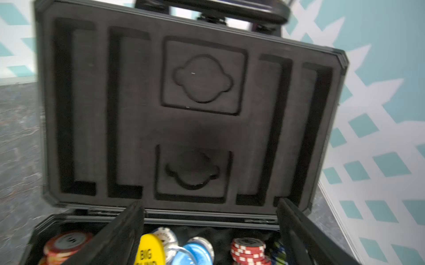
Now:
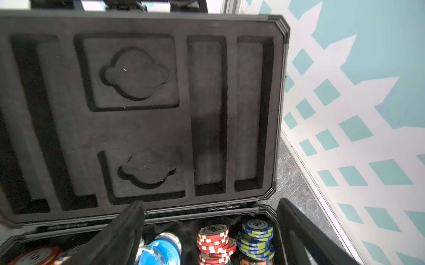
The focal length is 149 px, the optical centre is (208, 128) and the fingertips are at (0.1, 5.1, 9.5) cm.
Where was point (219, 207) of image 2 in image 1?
[255, 219]
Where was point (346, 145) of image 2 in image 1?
[378, 178]
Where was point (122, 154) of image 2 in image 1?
[174, 151]
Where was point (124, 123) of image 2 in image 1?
[186, 122]
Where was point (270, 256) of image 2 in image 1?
out of view
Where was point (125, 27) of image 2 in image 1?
[209, 37]
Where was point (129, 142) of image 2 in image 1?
[185, 140]
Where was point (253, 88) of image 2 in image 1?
[303, 110]
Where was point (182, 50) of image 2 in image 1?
[253, 65]
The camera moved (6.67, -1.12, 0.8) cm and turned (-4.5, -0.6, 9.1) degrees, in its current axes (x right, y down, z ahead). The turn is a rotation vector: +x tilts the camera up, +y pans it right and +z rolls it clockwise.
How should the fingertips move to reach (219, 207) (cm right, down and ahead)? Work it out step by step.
Match in image 1: (255, 219)
Lens distortion: small
With the camera's turn undone = (255, 219) rotated by (4.5, 0.6, -9.1) degrees = (267, 196)
Parallax in x = 267 − 219 = 48 px
Pixels from centre = 267 − 208 = 59 px
Depth = (focal length × move right − pixels from centre × move ahead) / parallax = (149 × 6.67 − 59 × 0.8) / 48 = (993.83 − 47.2) / 48 = 946.63 / 48 = 19.7 cm
Right of the camera ≈ 1.4 cm
Down from the camera ≈ 9.8 cm
From the fingertips = (right, down, depth) − fingertips = (1.4, 9.8, 19.7) − (0.1, 5.1, 9.5) = (1.3, 4.7, 10.2) cm
Between the fingers? no
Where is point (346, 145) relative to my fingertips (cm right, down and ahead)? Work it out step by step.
Match in image 1: (378, 178)
Lens distortion: small
With the camera's turn undone = (378, 178) rotated by (4.5, 0.6, -9.1) degrees = (384, 139)
Parallax in x = 384 − 346 = 38 px
Pixels from centre = 384 − 208 = 176 px
Depth = (focal length × move right − pixels from centre × move ahead) / parallax = (149 × 6.67 − 176 × 0.8) / 38 = (993.83 − 140.8) / 38 = 853.03 / 38 = 22.4 cm
Right of the camera ≈ 20.7 cm
Down from the camera ≈ 2.4 cm
From the fingertips = (right, down, depth) − fingertips = (20.7, 2.4, 22.4) − (0.1, 5.1, 9.5) = (20.6, -2.7, 12.9) cm
Between the fingers? no
